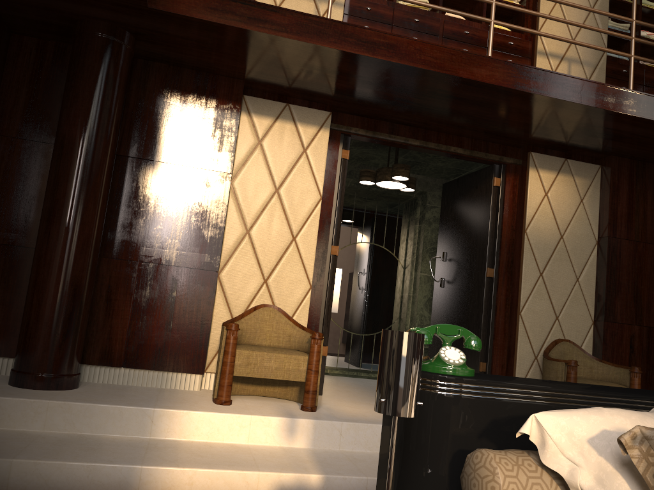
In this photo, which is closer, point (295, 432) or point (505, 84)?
point (295, 432)

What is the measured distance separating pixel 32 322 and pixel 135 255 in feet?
2.23

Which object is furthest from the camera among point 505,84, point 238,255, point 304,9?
point 304,9

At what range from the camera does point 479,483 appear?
4.02 feet

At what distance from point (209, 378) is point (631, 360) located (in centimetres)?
293

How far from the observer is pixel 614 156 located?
13.7 ft

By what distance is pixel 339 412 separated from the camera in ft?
10.2

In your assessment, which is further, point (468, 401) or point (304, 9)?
point (304, 9)

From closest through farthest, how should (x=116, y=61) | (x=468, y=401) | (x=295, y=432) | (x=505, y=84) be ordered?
(x=468, y=401)
(x=295, y=432)
(x=116, y=61)
(x=505, y=84)

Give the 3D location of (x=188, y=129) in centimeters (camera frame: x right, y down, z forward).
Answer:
(-84, -71, 345)

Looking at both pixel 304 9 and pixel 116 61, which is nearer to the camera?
pixel 116 61

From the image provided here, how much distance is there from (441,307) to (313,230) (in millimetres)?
1549

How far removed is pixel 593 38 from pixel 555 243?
5.40 feet

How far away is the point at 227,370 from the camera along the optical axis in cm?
295

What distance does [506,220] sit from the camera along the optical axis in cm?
415

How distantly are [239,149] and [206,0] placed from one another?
96 centimetres

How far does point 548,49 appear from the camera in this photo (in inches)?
167

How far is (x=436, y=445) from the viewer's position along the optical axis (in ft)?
4.57

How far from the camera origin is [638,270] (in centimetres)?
411

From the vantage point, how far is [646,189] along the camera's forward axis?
13.8ft

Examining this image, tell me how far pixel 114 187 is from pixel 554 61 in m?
3.25

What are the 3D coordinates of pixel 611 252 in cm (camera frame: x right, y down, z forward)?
(204, 5, 407)

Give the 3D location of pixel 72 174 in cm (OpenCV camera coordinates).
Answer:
(-130, -36, 290)
